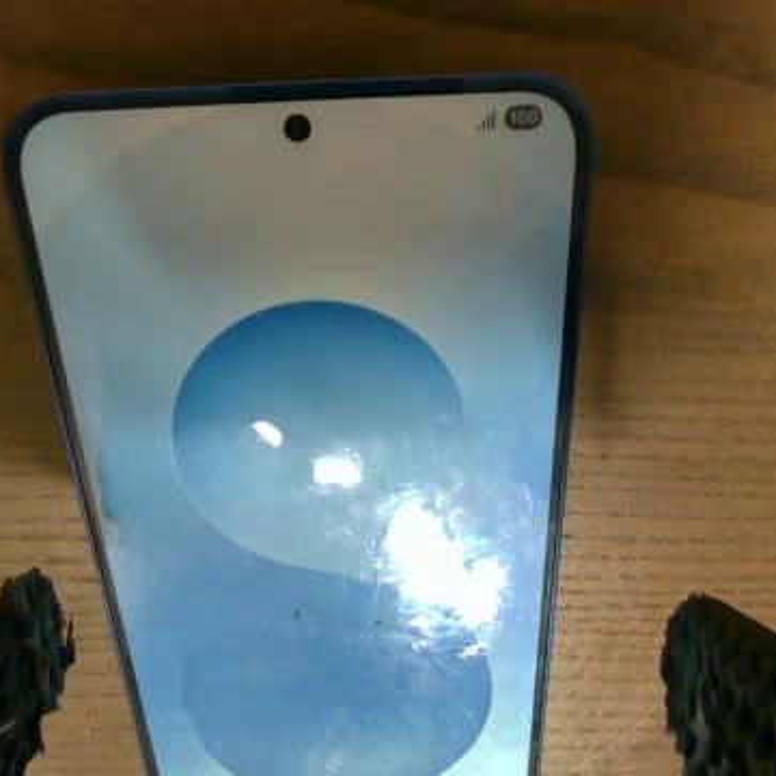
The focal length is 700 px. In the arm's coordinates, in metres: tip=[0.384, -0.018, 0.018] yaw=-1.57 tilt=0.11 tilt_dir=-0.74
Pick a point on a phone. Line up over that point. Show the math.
Phone: at (305, 240)
Going straight down, the gripper lands at: (350, 550)
Gap right in the picture: about -0.006 m
Gap up in the picture: about 0.050 m
Picture right, in the arm's axes = (cos(yaw), sin(yaw)) = (cos(-1.57), sin(-1.57)) = (0.001, -1.000)
Picture up, in the arm's axes = (-sin(yaw), cos(yaw)) = (1.000, 0.001)
Move = gap right * picture right + gap up * picture up = -0.006 * (0.001, -1.000) + 0.050 * (1.000, 0.001) = (0.050, 0.006) m
Goal = tip + move = (0.384, -0.018) + (0.050, 0.006) = (0.434, -0.012) m
Distance to move = sqrt(0.050^2 + 0.006^2) = 0.050 m
Lined up already (within 0.02 m)? 0.050 >= 0.02, so no
